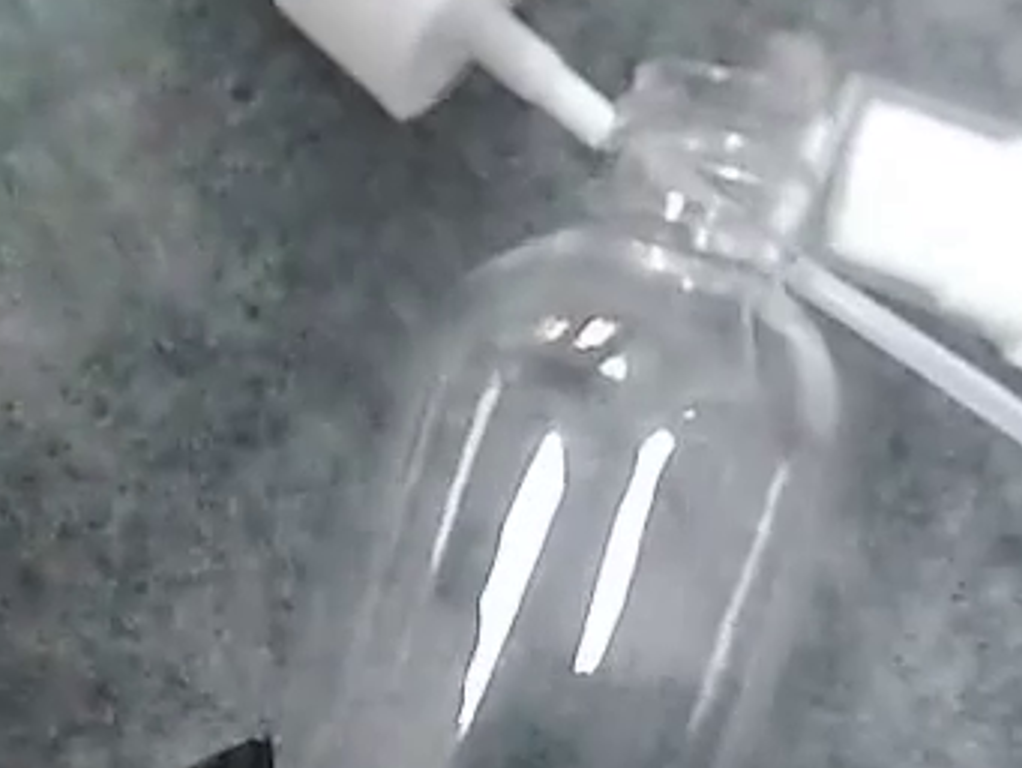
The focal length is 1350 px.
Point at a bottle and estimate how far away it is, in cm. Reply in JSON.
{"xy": [531, 706], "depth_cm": 14.9}
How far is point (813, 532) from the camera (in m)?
0.144
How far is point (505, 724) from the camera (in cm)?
14.9
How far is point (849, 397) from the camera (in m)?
0.142
